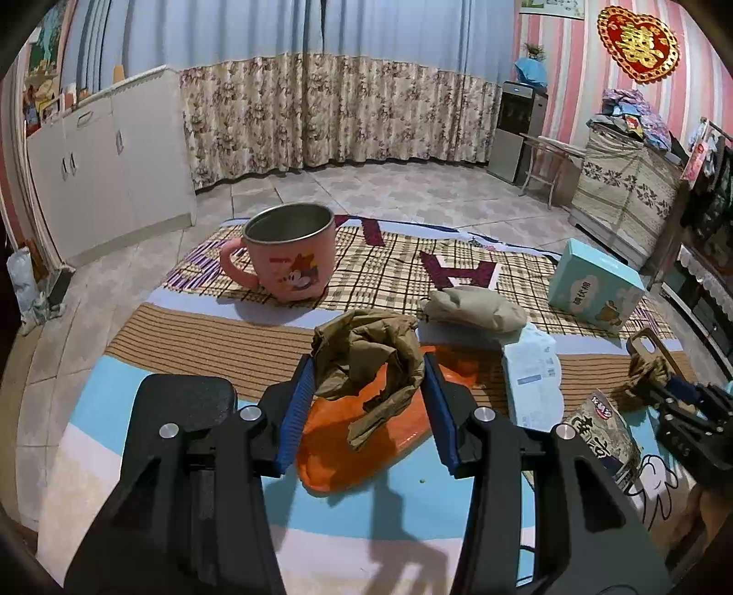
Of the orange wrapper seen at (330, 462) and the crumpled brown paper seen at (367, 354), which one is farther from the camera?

orange wrapper

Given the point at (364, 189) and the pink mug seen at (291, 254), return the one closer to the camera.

pink mug seen at (291, 254)

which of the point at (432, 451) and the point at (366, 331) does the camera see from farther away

point at (432, 451)

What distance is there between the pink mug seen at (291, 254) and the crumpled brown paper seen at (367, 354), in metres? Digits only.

0.117

